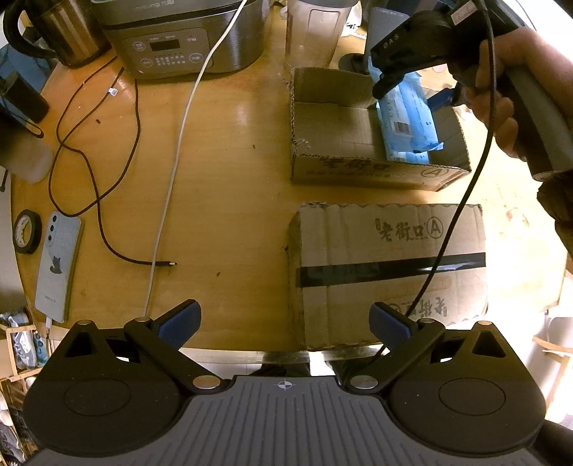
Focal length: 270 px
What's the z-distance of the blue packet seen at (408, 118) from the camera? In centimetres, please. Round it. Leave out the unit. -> 24
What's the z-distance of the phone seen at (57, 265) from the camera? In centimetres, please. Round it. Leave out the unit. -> 28
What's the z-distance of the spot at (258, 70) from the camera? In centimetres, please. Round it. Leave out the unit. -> 35
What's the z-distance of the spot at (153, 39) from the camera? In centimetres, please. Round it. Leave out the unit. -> 22
